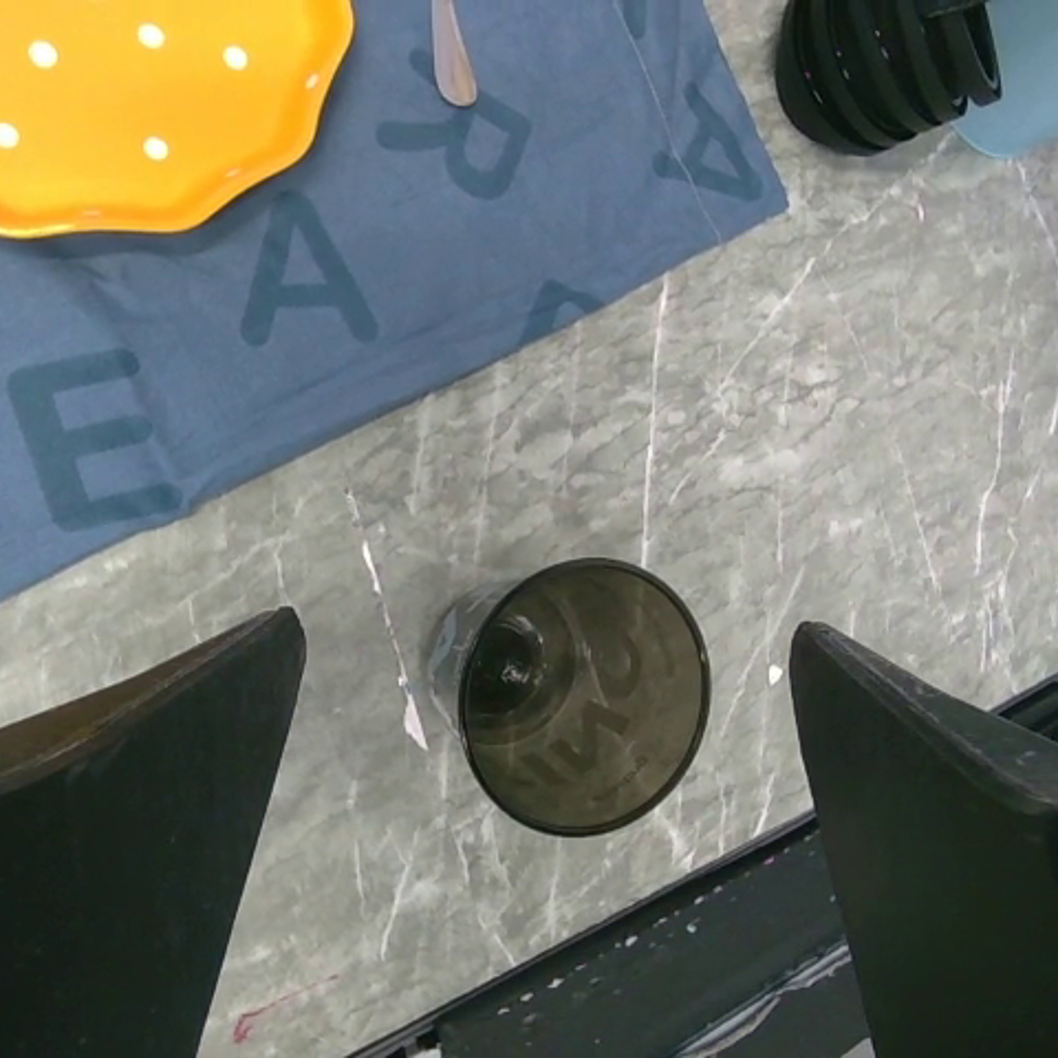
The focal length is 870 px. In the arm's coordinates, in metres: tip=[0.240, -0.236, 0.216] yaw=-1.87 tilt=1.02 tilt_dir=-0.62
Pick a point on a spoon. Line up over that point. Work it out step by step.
Spoon: pixel (455, 76)
Spot straight below the gripper: (321, 607)
Offset right in the image ≈ 0.045 m
Offset up in the image ≈ 0.217 m
Image right, in the arm's axes = (cos(yaw), sin(yaw)) = (cos(-1.87), sin(-1.87)) = (-0.295, -0.956)
Image up, in the arm's axes = (-sin(yaw), cos(yaw)) = (0.956, -0.295)
Move = offset right * image right + offset up * image up = 0.045 * (-0.295, -0.956) + 0.217 * (0.956, -0.295) = (0.194, -0.107) m
New position = tip + move = (0.240, -0.236) + (0.194, -0.107) = (0.434, -0.343) m
Distance to move = sqrt(0.194^2 + (-0.107)^2) = 0.222 m
Lined up before the move (within 0.02 m)? 0.222 >= 0.02, so no
